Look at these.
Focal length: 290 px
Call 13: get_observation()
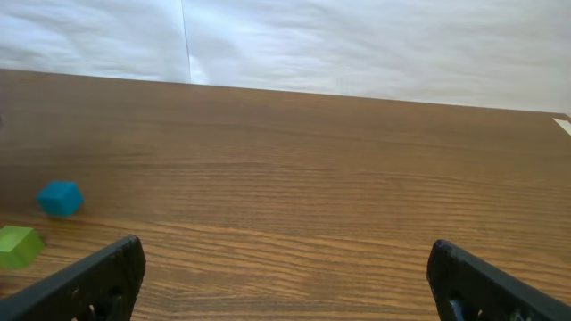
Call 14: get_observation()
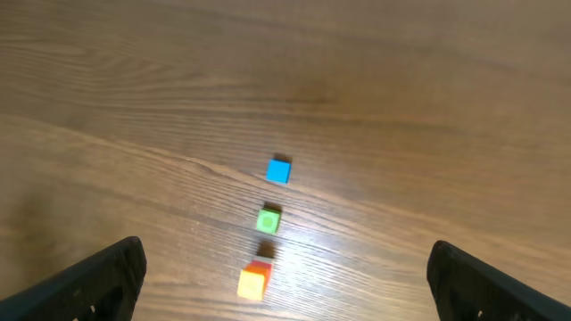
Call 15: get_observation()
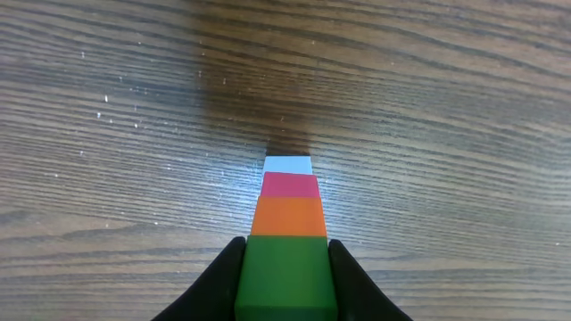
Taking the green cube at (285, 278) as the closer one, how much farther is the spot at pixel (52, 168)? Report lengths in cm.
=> approx. 9.4 cm
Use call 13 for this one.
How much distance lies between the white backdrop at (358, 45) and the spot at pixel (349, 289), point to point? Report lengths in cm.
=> approx. 45.8 cm
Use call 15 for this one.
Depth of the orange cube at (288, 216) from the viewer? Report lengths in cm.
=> approx. 10.5 cm
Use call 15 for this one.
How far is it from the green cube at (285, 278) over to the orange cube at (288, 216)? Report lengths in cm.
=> approx. 2.9 cm
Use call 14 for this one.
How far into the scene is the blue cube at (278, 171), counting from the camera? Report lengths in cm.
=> approx. 36.4 cm
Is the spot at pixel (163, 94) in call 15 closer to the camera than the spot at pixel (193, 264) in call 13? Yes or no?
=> yes
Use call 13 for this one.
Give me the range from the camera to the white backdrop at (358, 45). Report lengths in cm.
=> approx. 55.7 cm
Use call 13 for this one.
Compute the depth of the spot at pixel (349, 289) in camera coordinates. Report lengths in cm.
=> approx. 26.3 cm
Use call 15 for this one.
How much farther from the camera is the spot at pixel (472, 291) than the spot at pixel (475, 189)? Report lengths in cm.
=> approx. 3.1 cm
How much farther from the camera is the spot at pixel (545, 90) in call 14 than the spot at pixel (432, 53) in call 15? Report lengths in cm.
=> 21.3 cm
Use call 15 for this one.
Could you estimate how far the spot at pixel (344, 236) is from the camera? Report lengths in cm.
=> approx. 18.9 cm
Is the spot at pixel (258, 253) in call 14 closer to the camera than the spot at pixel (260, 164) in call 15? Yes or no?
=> no
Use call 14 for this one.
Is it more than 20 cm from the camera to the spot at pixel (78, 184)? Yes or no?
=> yes
